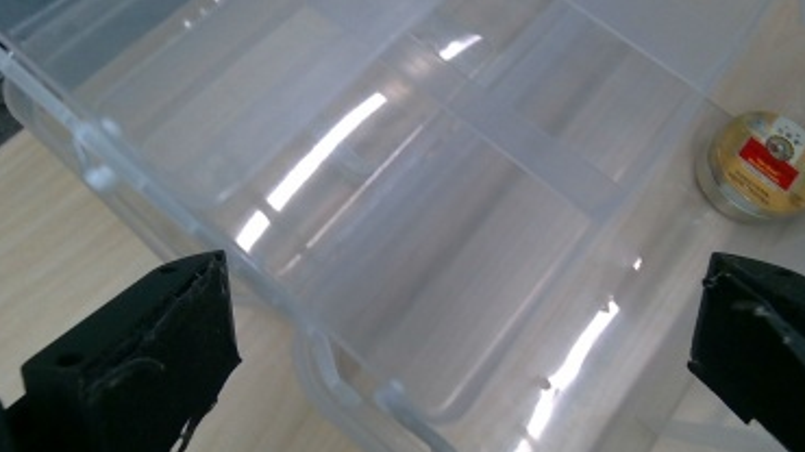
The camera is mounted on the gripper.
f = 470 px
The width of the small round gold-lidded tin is 7.1 centimeters.
